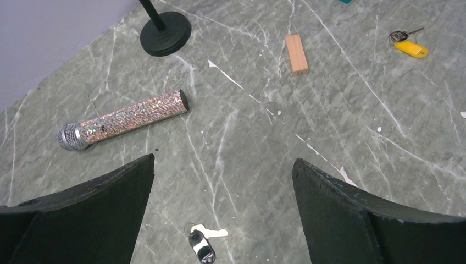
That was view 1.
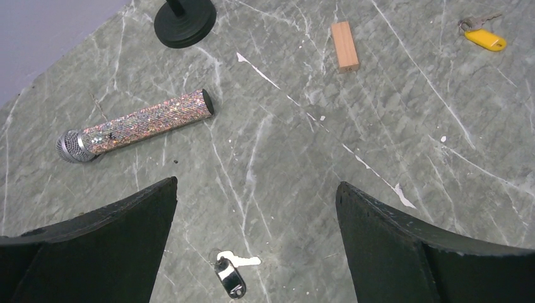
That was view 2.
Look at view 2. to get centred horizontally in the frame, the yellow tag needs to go left.
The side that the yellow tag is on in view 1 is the right.
